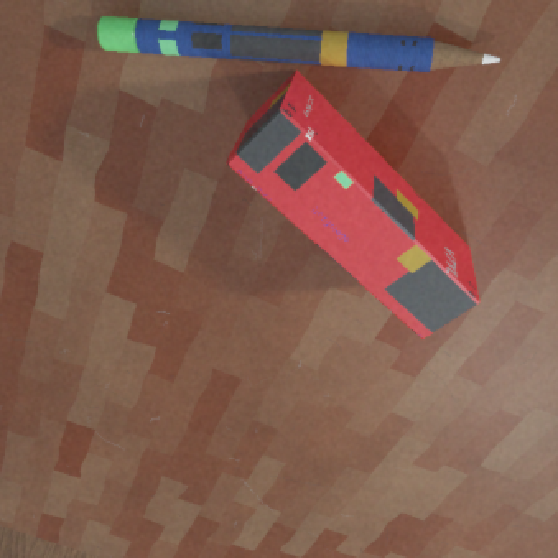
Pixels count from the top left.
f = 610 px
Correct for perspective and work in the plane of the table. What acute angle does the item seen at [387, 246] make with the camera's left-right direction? around 42°
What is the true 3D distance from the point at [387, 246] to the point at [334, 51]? around 6.3 centimetres
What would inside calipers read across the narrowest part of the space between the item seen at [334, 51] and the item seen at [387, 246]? around 0.3 centimetres
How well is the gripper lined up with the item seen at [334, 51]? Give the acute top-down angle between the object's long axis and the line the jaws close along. around 3°
